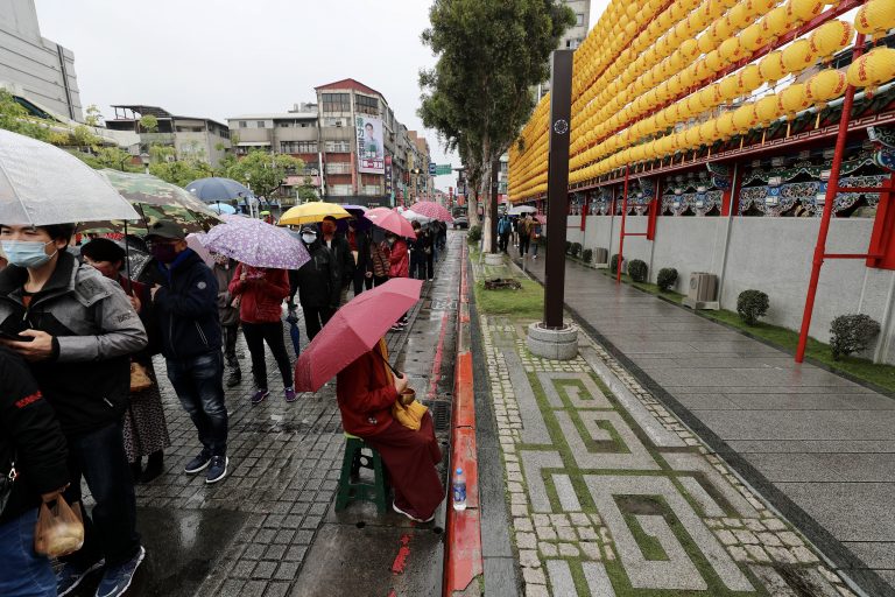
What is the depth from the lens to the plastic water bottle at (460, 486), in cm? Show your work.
Opposite edges: (459, 467), (460, 511)
Actual size across the view ≈ 33.2 cm
Apparent size = sqrt((460 - 459)^2 + (511 - 467)^2) = 44 px
Focal length ≈ 430 px
Distance = focal length * actual size / apparent size = 430 * 33.2 / 44 = 324.5 cm
